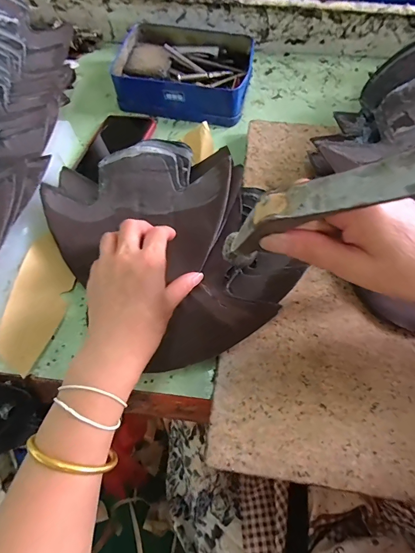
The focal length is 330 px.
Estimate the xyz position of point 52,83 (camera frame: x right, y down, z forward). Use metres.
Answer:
(-0.202, -0.253, 0.427)

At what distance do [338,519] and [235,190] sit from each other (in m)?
0.412

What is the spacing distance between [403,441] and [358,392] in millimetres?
47

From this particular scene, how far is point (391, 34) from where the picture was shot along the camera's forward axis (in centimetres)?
46.2

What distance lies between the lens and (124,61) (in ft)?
1.478

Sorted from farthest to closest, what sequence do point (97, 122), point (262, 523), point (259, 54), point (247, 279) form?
point (259, 54) → point (97, 122) → point (262, 523) → point (247, 279)

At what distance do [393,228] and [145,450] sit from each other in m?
0.900

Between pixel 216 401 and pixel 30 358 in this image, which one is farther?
pixel 30 358

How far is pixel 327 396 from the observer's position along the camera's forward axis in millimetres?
277

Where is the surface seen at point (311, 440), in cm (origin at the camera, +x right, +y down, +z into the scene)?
(8.5, 13.3, 26.4)

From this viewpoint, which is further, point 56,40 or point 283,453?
point 56,40

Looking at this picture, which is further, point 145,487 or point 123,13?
point 145,487

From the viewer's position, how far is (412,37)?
0.462m

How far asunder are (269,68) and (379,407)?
0.478 m

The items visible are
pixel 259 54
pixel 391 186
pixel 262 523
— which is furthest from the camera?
pixel 259 54

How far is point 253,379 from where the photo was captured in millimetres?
284

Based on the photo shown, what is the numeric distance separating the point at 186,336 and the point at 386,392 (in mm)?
178

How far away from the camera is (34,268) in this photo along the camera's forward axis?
0.341m

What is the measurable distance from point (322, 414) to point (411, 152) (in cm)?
21.2

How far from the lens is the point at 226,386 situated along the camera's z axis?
283 millimetres

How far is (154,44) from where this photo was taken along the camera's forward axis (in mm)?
459

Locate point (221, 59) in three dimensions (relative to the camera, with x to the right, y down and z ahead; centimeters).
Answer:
(2.0, -31.0, 46.5)

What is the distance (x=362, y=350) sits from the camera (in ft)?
0.962
